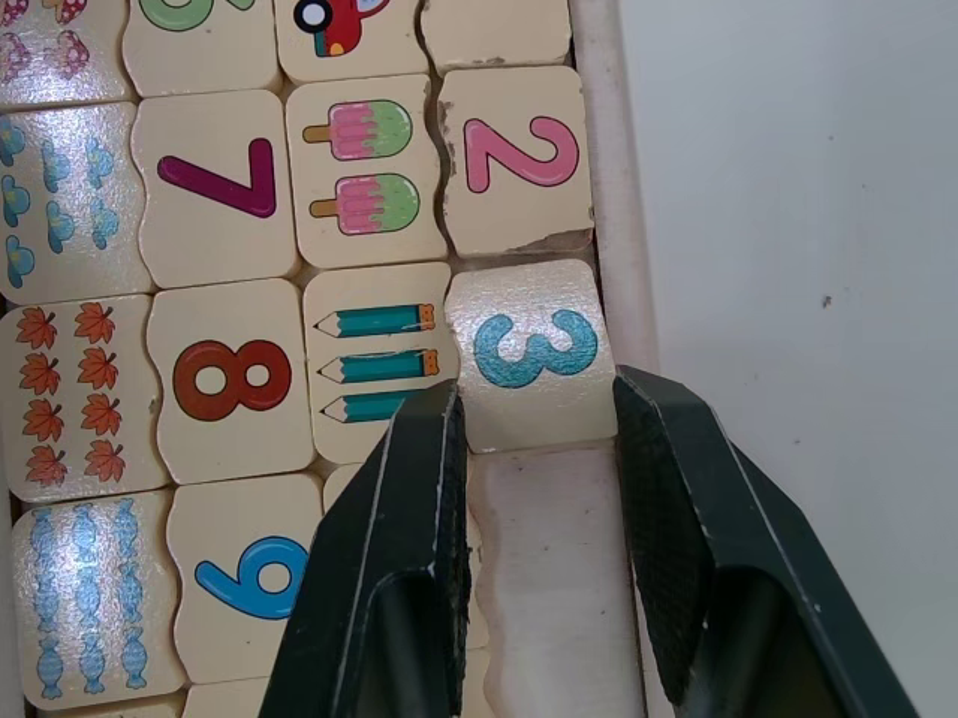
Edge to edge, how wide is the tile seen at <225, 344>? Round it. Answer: Around 1 in
